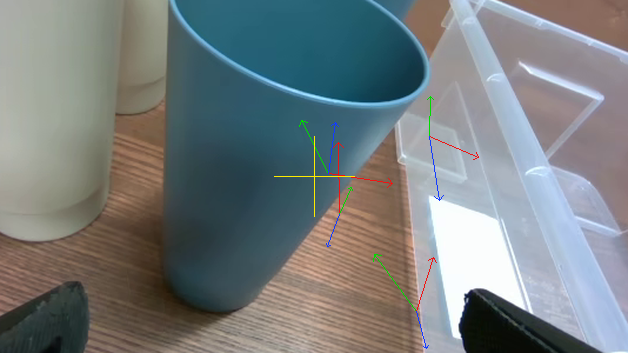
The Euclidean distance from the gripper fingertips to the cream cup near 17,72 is 120 millimetres.
